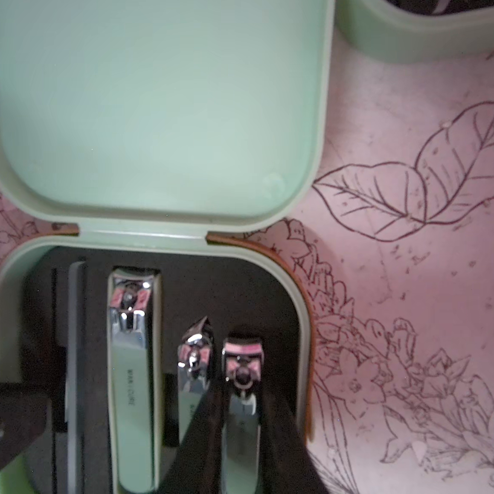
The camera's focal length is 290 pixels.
Query: Sideways and up-down adjustment to point the claw at the small clipper seen at (240, 359)?
Result: 0.1 cm to the left, then 1.3 cm up
Query: State the up/down offset of the mint case seen at (149, 114) from the gripper's pointing line in the gripper's own frame.
Result: 7.8 cm up
Query: The gripper must shift which way to line up with the mint case seen at (149, 114), left or right?
Result: left
Query: Find the depth of the small clipper seen at (240, 359).
Result: 9.2 cm
